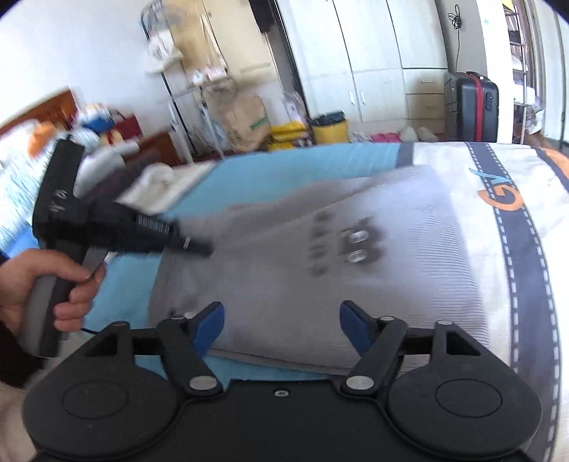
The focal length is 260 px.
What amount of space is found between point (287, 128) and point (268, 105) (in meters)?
0.268

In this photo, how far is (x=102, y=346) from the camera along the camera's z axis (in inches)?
2.68

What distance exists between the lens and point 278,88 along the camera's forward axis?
1.778m

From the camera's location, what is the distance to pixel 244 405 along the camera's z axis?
5.0 cm

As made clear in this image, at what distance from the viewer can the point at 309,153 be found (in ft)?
1.930

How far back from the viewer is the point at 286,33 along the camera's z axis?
4.544 feet

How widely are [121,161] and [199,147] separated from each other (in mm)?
1476

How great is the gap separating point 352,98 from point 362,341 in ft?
6.284

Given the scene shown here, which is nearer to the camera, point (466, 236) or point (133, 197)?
point (466, 236)

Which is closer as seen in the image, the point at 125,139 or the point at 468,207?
the point at 468,207

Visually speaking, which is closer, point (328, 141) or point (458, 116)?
point (458, 116)

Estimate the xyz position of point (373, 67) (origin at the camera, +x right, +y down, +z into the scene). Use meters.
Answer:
(0.627, -1.207, 1.432)

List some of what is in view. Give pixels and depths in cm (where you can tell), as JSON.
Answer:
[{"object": "grey knitted garment", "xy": [320, 277]}, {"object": "bed stand wardrobes", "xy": [373, 53], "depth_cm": 136.2}, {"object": "dark film-strip band", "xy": [526, 248]}, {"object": "blue sheet", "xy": [284, 170], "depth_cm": 54.3}, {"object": "dark suitcase", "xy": [473, 106], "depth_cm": 77.6}, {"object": "yellow bin", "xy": [328, 129], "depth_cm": 146.1}]

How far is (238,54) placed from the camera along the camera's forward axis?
65.57 inches

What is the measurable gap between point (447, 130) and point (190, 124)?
1.813 m

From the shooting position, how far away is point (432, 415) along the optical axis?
0.041 metres

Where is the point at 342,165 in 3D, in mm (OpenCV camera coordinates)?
(118, -154, 492)

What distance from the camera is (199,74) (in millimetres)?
1241
